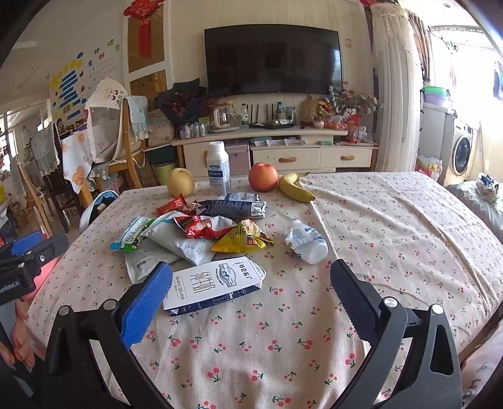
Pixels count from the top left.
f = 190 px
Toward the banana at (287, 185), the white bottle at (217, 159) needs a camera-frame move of 168mm to the right, 63mm down and 7mm forward.
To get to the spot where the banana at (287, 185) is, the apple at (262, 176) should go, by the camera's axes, 58mm to the right, 23mm down and 15mm back.
